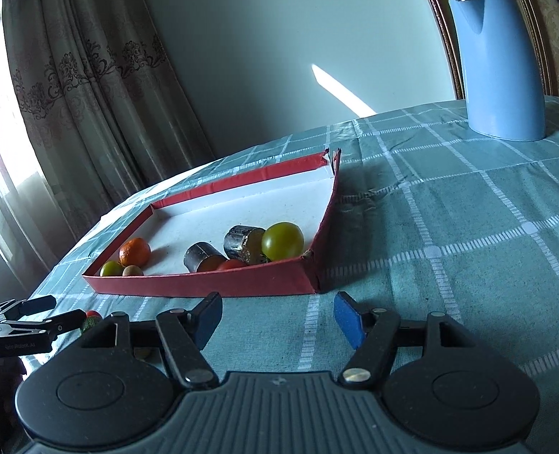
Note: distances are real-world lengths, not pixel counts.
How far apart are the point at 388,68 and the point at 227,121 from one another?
2.642ft

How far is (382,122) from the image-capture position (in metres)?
0.48

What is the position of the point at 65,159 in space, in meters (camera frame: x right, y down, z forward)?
(-0.851, -0.274, 0.789)

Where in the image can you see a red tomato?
(231, 265)

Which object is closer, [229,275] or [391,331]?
[391,331]

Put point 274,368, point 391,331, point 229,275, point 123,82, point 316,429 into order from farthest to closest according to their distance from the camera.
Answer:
point 123,82, point 229,275, point 274,368, point 391,331, point 316,429

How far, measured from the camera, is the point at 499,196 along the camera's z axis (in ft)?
0.60

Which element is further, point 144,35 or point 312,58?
point 144,35

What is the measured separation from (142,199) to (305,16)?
2.968 feet

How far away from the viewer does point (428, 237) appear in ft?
0.60

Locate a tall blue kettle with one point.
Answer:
(500,66)

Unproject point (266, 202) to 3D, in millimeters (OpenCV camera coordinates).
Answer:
(-16, -30, 333)

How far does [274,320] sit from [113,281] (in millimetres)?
197

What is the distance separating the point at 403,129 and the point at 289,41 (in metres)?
0.79

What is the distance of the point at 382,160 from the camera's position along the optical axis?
0.33 meters

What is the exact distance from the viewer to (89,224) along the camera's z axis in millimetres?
898

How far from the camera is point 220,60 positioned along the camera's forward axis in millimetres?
1069

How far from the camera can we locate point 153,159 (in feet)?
3.50

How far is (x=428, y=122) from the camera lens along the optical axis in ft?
1.33
